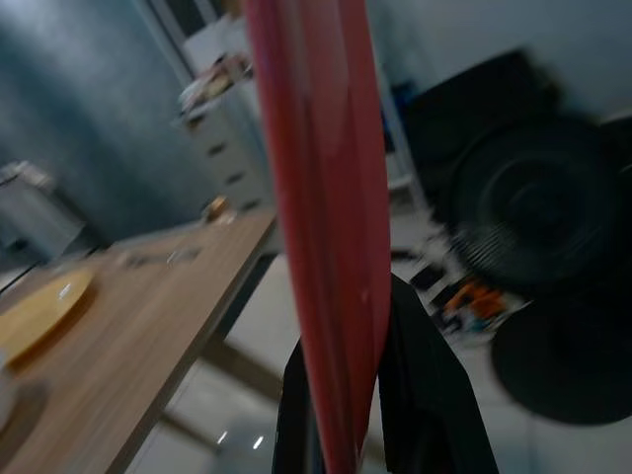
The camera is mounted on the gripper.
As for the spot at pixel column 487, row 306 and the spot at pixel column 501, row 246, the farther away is the spot at pixel column 487, row 306.
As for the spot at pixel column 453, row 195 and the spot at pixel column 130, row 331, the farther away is the spot at pixel column 453, row 195.
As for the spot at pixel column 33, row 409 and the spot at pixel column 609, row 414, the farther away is the spot at pixel column 609, row 414.
